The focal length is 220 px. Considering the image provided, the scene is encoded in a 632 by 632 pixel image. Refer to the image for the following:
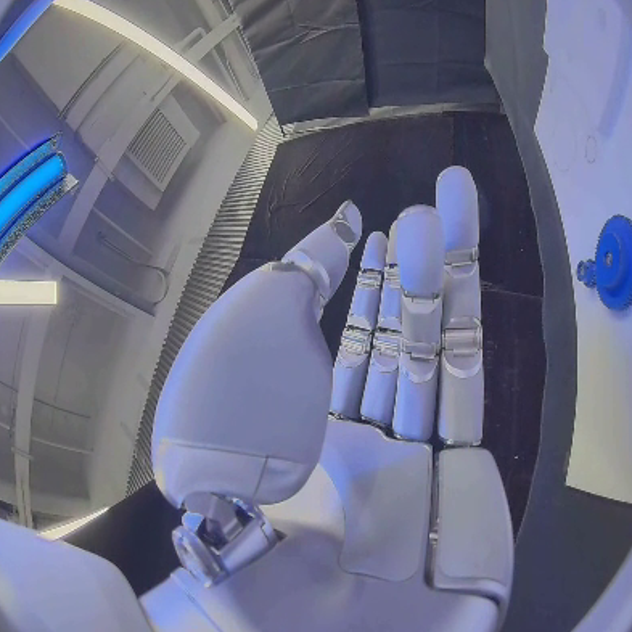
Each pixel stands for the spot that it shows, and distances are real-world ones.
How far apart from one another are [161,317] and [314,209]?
1159mm

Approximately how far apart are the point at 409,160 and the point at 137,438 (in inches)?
78.66

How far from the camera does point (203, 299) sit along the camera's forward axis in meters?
1.15

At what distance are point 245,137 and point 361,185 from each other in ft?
4.42

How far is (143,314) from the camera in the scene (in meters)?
1.27

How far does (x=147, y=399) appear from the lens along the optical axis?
111.3cm

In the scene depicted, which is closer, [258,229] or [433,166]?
[433,166]

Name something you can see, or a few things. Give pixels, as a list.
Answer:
- gear (619, 261)

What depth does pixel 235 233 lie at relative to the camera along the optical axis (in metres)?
1.21

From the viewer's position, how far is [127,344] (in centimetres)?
118.0

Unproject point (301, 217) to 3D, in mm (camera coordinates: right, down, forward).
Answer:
(-71, -381, 1011)

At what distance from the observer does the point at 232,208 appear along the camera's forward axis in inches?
51.72

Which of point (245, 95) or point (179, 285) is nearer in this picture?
point (179, 285)

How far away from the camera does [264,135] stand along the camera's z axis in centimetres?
147.5

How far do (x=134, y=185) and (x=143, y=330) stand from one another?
3.122 ft

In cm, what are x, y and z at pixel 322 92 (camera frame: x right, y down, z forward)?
(3.6, -102.7, 99.2)

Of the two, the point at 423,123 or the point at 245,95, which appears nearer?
the point at 423,123

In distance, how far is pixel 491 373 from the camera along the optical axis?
57.3cm
